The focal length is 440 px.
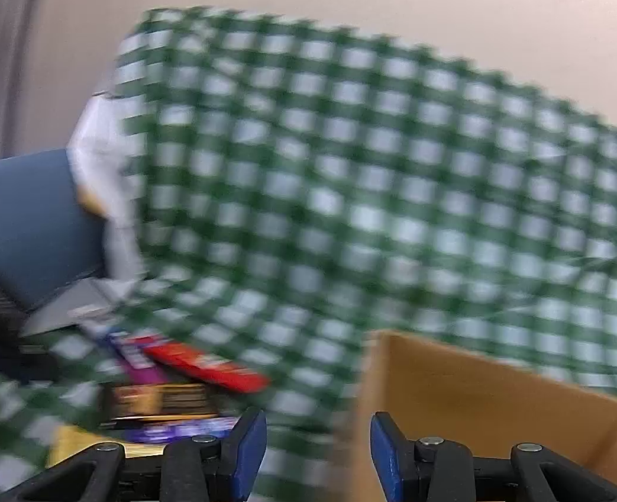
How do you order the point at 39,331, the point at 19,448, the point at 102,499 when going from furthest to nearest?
1. the point at 39,331
2. the point at 19,448
3. the point at 102,499

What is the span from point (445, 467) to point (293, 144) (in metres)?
0.54

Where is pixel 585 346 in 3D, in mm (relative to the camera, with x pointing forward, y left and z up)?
(534, -398, -123)

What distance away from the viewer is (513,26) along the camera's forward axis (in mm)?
640

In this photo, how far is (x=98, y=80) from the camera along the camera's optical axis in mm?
796

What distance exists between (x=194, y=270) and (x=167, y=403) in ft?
0.95

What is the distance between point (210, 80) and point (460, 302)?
458 millimetres

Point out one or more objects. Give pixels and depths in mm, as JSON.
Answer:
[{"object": "box", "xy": [472, 393], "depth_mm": 346}]

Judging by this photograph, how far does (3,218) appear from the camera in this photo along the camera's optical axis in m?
0.36

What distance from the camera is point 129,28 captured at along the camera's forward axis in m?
0.76

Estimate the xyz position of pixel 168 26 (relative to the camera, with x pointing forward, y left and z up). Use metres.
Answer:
(0.572, 0.205, 0.339)

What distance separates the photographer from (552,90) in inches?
25.51

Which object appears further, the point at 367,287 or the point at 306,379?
the point at 367,287

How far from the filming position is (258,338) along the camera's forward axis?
531 millimetres

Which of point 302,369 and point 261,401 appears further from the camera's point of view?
point 302,369

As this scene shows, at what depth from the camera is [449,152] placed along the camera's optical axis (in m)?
0.59

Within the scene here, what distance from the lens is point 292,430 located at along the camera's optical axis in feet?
1.30

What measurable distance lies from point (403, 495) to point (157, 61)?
62.2cm
